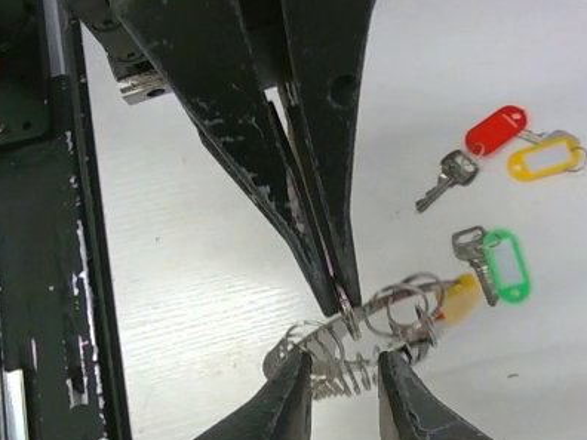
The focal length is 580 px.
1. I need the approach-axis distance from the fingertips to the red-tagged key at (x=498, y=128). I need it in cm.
Approx. 25.1cm.
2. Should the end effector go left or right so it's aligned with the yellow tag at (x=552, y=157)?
Right.
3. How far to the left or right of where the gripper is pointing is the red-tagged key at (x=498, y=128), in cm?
Right 10.1cm.
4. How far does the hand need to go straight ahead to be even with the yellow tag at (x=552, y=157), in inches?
Approx. 9.1in.
